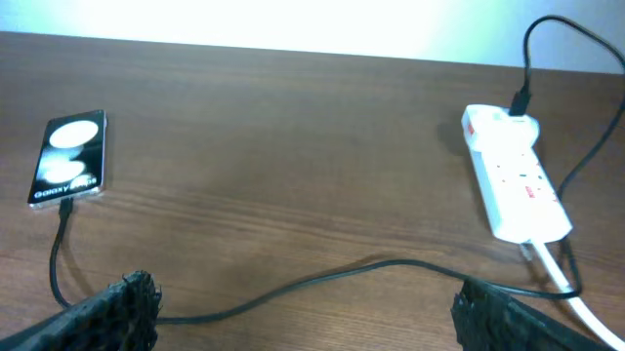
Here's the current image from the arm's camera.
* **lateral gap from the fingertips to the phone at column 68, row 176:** Left: 10.7 in.
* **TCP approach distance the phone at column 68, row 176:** 9.6 in.
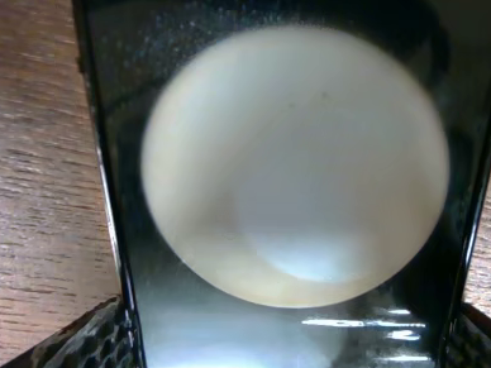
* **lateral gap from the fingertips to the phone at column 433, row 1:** Right: 1.0 in.
